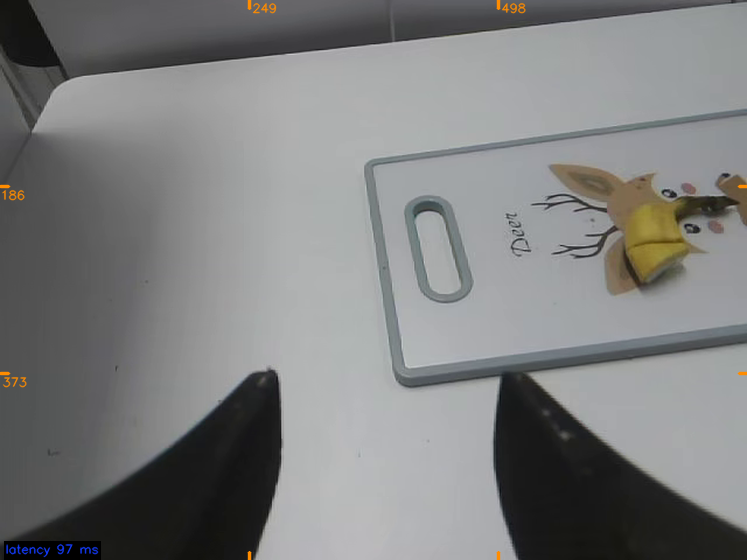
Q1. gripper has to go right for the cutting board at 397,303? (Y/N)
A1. Y

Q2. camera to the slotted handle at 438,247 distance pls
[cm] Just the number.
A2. 45.1

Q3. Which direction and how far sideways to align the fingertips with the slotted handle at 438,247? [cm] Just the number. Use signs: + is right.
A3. +4.4

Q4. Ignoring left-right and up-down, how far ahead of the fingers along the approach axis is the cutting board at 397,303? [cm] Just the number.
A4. 27.9

